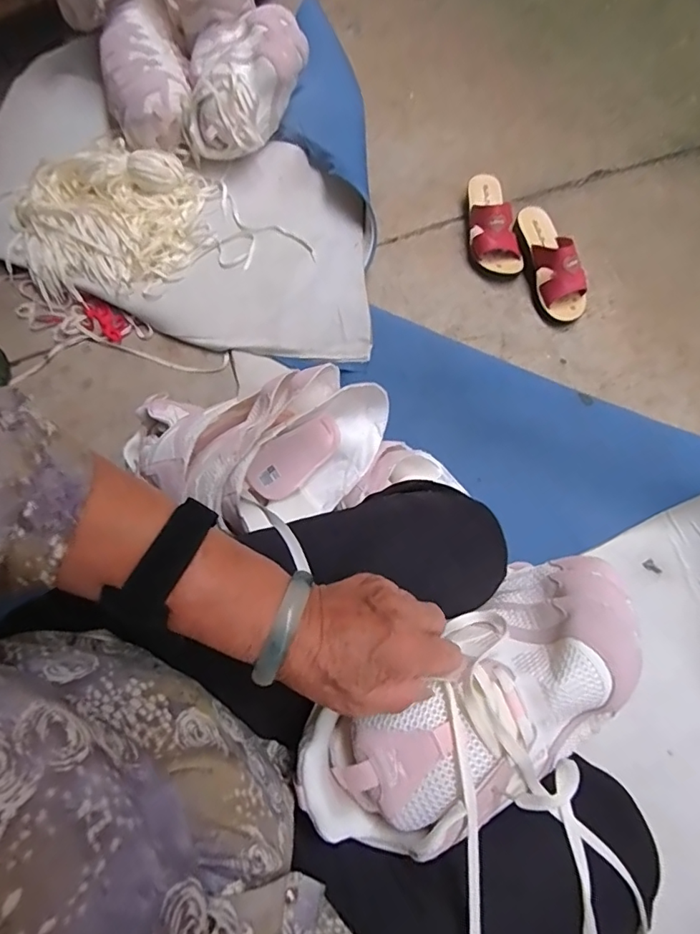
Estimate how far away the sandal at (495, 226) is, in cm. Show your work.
Edge pixels: (479, 174), (500, 279)
Actual span ~ 20.0 cm
Span in the image = sqrt((500 - 479)**2 + (279 - 174)**2) = 107 px
Focal length ~ 520 px
Distance from the camera = focal length * actual span / span in the image = 520 * 20.0 / 107 = 97.2 cm
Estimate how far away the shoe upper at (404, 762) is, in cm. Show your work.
Edge pixels: (318, 831), (627, 598)
Actual span ~ 26.8 cm
Span in the image = sqrt((627 - 318)**2 + (831 - 598)**2) = 387 px
Distance from the camera = focal length * actual span / span in the image = 520 * 26.8 / 387 = 36.0 cm
